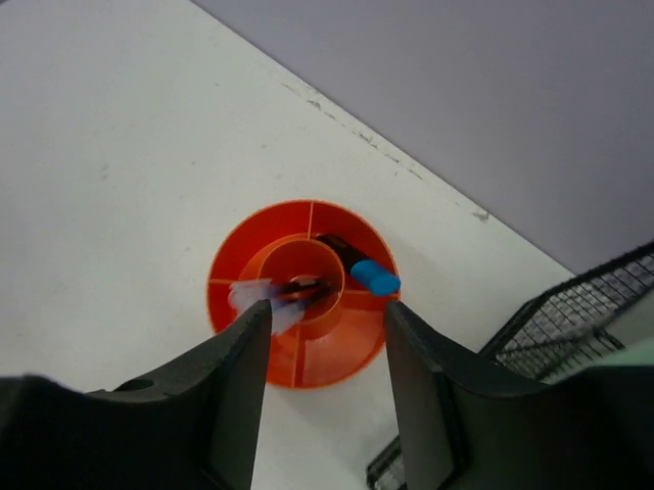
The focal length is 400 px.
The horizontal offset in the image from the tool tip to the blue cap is 4.0 cm right.
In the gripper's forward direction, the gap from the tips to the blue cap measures 9.8 cm.
